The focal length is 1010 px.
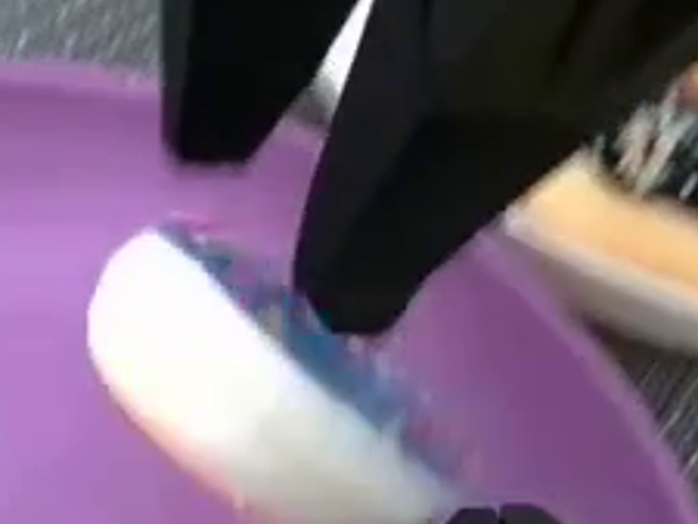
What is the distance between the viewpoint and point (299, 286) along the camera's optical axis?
0.107 metres

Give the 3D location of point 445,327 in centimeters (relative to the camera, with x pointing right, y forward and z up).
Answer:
(1.5, 15.5, -1.0)

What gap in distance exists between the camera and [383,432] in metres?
0.096

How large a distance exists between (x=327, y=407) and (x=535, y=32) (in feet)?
0.126

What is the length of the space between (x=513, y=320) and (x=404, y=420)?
0.055 metres

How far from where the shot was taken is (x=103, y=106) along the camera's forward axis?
0.543 feet

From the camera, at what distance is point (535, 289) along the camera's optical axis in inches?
5.91

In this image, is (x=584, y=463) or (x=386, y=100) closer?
(x=386, y=100)

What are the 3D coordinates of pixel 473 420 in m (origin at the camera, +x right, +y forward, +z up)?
(0.019, 0.149, -0.024)

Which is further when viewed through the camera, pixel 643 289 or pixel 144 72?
pixel 144 72

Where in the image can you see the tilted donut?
[259,389]

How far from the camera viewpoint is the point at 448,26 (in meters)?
0.088

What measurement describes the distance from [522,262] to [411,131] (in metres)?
0.081

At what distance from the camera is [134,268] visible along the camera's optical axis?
0.104 m

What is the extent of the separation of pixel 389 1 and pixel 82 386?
0.084 meters

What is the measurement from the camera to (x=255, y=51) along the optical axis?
0.120m

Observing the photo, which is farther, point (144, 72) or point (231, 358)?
point (144, 72)

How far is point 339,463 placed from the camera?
94 mm
